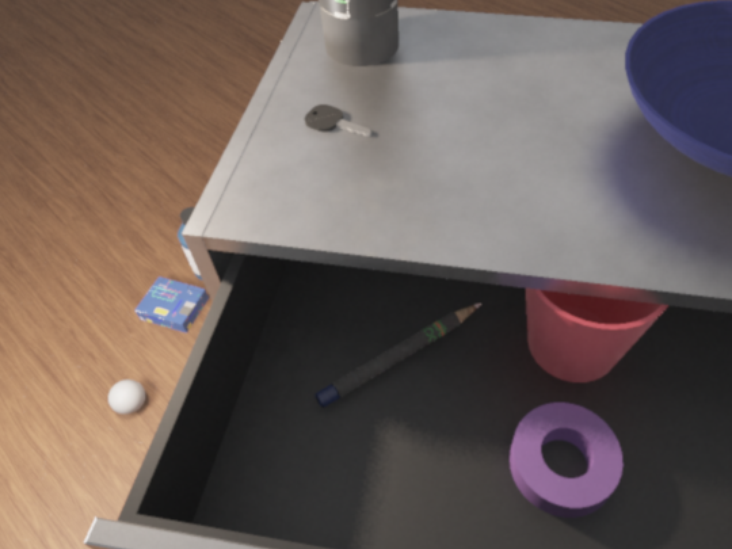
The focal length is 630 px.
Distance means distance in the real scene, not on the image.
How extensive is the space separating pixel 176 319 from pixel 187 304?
3.0 centimetres

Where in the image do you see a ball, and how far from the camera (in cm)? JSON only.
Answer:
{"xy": [126, 396], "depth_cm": 91.9}

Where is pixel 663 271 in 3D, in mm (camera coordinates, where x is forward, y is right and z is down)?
(351, 170, -2)

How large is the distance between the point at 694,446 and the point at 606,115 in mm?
230

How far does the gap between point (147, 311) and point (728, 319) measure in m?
0.843

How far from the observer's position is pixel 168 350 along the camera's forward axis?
101.3 cm

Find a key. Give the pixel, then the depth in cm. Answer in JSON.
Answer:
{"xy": [331, 119], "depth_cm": 44.7}

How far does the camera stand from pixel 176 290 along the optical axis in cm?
104.9

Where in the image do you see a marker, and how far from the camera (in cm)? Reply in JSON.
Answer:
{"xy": [392, 357], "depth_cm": 44.1}

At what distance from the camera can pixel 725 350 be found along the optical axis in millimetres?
436

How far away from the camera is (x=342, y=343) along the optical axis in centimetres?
46.3

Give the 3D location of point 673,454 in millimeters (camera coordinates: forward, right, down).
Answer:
(395, 196, 115)

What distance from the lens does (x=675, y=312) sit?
458 millimetres

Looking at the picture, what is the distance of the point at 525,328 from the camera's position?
0.459m

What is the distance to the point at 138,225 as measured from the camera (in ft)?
3.878

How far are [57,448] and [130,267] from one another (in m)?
0.322

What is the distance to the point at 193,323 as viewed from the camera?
3.410ft
